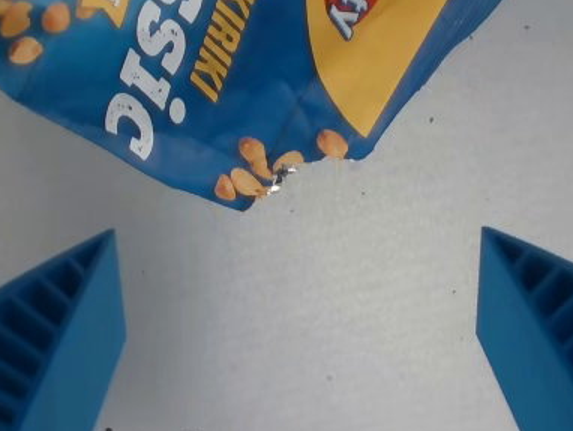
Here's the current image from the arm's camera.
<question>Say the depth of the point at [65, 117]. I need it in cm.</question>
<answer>32.2 centimeters.</answer>
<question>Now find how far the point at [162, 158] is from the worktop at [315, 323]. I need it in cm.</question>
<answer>They're about 9.8 centimeters apart.</answer>
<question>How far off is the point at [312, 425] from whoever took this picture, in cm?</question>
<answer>About 38.8 centimeters from the camera.</answer>
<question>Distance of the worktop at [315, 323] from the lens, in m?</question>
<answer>About 0.368 meters from the camera.</answer>
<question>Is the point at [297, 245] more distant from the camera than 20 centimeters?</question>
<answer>yes</answer>
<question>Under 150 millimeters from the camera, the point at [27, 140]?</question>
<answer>no</answer>
